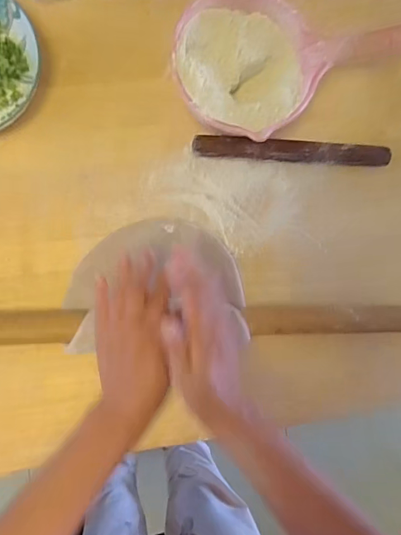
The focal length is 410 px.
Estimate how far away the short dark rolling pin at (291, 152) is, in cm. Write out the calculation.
Endpoints: (192, 145), (391, 157)
Physical span ≈ 25.1 cm
Span in pixels = √((391 − 192)² + (157 − 145)²) = 199 px
Depth = focal length × physical span / span in pixels = 410 × 25.1 / 199 = 51.7 cm
